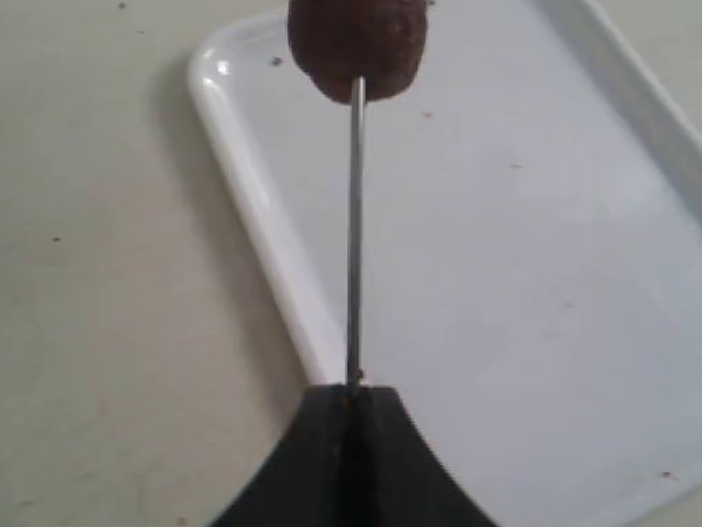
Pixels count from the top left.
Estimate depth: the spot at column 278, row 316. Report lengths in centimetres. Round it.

27

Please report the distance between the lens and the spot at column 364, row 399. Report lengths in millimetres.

109

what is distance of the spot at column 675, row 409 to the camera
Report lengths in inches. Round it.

10

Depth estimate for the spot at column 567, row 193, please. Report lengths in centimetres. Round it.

29

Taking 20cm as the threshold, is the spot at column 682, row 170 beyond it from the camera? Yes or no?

yes

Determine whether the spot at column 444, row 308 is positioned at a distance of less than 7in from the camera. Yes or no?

no

